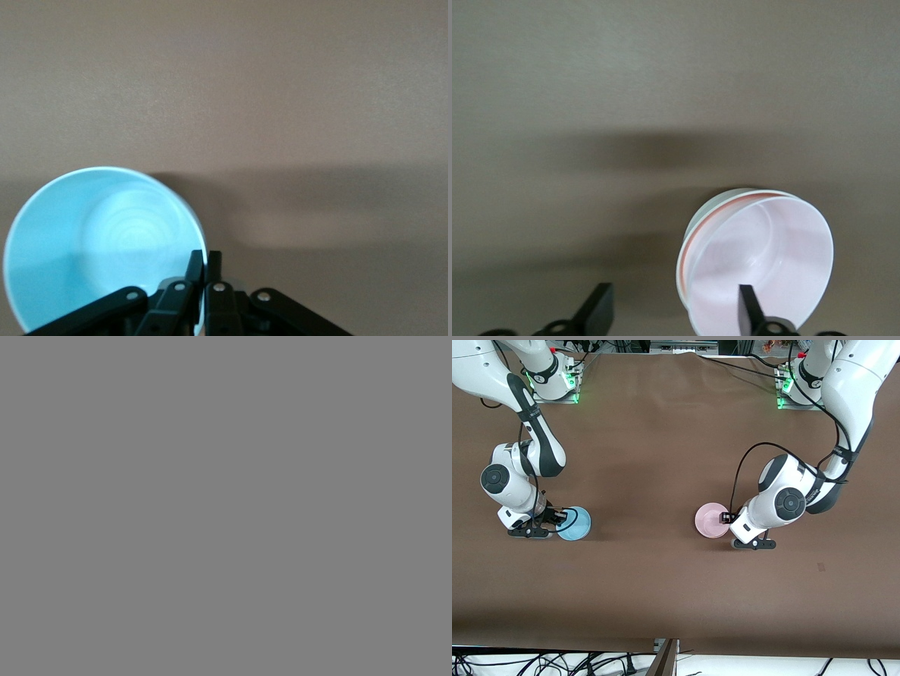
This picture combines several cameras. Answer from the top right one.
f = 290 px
How far must the fingertips go to be at the pale pink bowl near (x=767, y=259), in mm? -> 121mm
Is the gap between the fingertips and the white bowl near (x=716, y=203) smaller than 40mm? Write 1 for yes and 0 for no. -> 0
